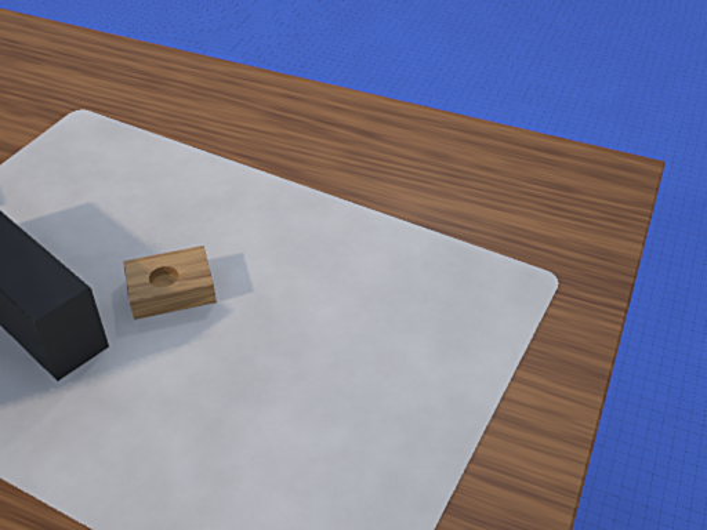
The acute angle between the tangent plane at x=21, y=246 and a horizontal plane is 0°.
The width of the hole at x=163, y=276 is 22 millimetres.
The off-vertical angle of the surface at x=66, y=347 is 0°.
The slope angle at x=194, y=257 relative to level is 0°.
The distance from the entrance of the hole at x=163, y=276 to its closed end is 8 millimetres.
